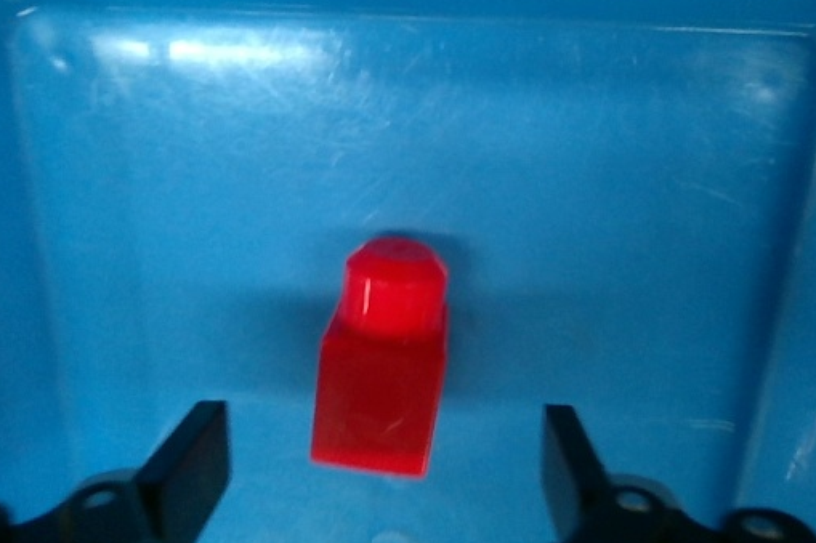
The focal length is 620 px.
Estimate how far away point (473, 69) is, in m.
0.158
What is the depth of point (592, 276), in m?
0.174
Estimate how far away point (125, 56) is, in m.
0.162
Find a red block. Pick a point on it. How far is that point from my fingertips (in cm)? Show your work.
Where the fingertips would meet: at (384, 448), depth ≈ 16.4 cm
Red block: at (382, 375), depth ≈ 15.3 cm
Forward = object depth - fingertip depth = 15.3 - 16.4 = -1.1 cm
Right of the fingertips ≈ 0.0 cm
Down from the fingertips ≈ -2.2 cm
Distance = √(forward² + right² + down²) = √((-1.1)² + 0.0² + (-2.2)²) = 2.5 cm
